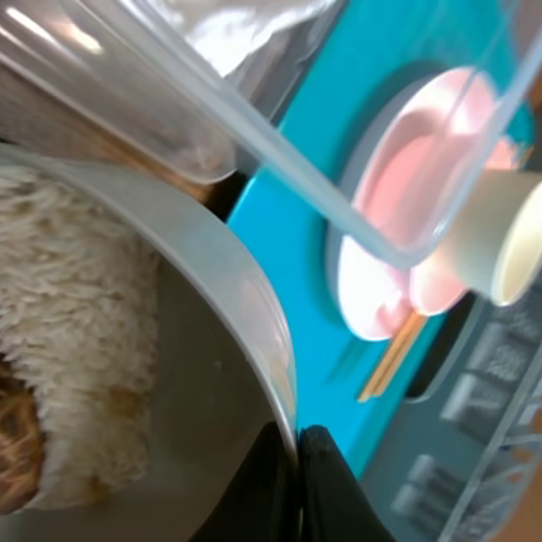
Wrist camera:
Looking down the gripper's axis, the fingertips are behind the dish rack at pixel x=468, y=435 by 26 cm.
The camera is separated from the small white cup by 25 cm.
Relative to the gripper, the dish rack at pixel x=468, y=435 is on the right.
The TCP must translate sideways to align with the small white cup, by 10 cm to the right.
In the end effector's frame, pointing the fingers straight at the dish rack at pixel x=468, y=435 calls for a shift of 16 cm to the right and 25 cm down.
